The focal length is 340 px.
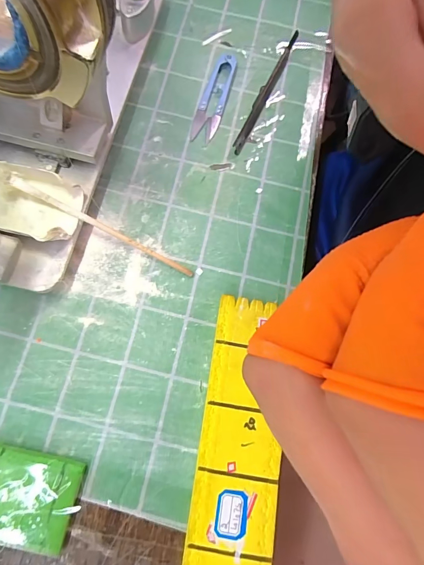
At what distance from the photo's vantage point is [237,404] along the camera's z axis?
9.86 inches

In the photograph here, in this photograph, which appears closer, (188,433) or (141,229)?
(188,433)

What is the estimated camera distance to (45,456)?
22.9 cm

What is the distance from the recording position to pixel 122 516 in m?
0.231

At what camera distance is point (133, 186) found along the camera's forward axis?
30.5 cm

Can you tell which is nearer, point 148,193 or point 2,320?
point 2,320

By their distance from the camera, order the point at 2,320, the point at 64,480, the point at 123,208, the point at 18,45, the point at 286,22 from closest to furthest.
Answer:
the point at 18,45 → the point at 64,480 → the point at 2,320 → the point at 123,208 → the point at 286,22

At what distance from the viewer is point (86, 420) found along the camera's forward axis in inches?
9.62

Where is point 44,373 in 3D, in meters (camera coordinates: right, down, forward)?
(-0.129, 0.070, 0.251)

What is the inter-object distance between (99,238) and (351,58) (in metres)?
0.244

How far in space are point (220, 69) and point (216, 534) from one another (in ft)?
1.319

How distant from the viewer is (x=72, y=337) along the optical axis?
26.2 cm

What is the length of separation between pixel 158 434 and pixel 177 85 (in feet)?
1.058

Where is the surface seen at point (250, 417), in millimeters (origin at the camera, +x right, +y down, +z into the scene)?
(28, 99, 250)

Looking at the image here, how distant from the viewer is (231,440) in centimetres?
24.3

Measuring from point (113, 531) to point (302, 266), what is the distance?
0.820 ft

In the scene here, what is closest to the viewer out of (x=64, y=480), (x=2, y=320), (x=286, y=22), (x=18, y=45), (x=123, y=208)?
(x=18, y=45)

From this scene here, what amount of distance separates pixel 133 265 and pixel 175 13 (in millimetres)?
282

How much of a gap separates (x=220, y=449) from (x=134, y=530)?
82 millimetres

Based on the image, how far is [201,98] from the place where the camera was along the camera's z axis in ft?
1.108

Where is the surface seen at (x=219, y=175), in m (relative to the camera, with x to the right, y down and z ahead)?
(0.006, -0.098, 0.317)

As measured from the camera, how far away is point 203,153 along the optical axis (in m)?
0.323

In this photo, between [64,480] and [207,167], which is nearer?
[64,480]
